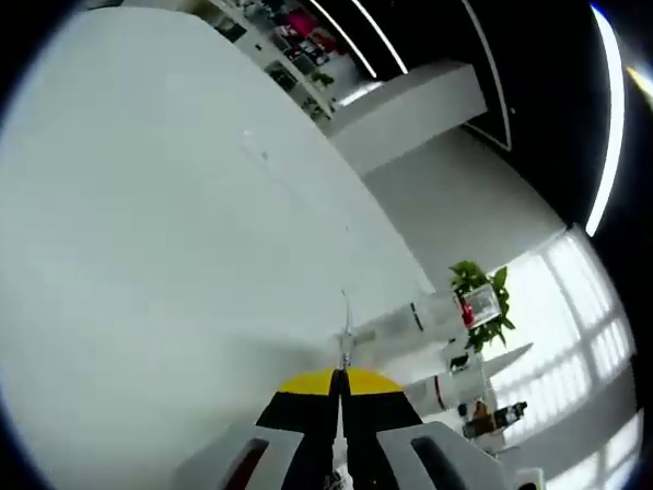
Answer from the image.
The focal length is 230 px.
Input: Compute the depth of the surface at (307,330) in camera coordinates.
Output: It's 18.8 centimeters away.
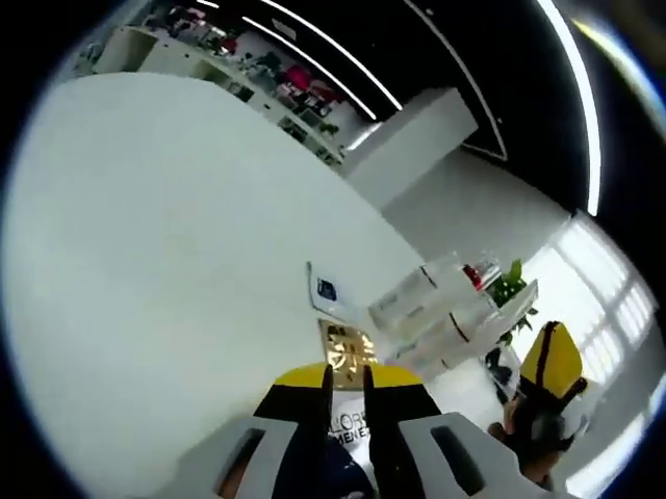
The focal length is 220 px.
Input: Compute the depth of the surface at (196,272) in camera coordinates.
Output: It's 9.2 centimeters away.
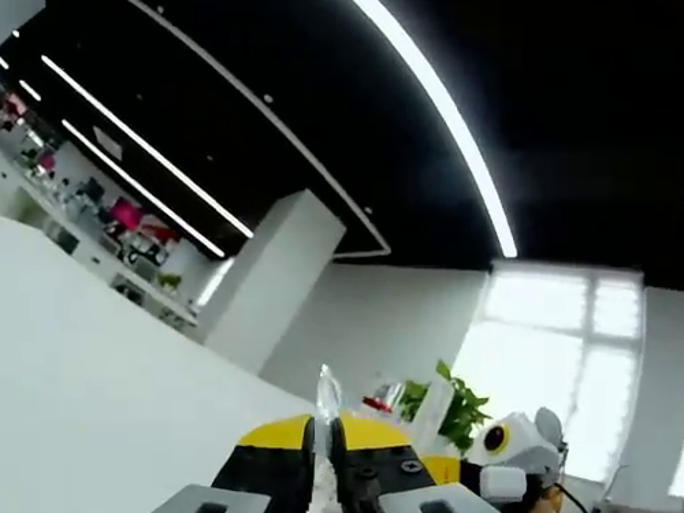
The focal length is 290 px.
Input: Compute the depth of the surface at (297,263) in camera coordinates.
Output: It's 304.7 centimeters away.
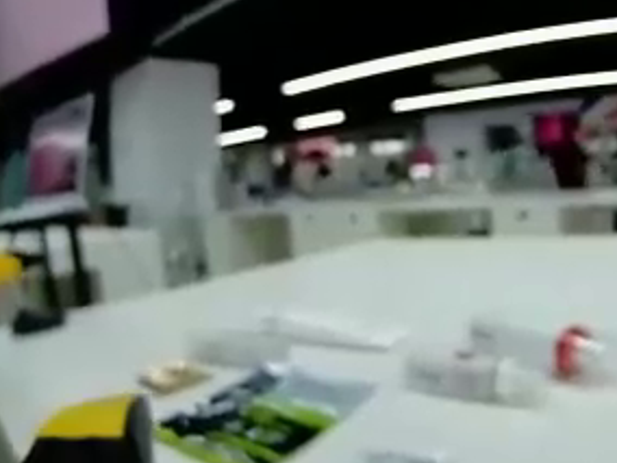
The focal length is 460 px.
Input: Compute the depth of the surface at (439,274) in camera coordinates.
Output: It's 83.1 centimeters away.
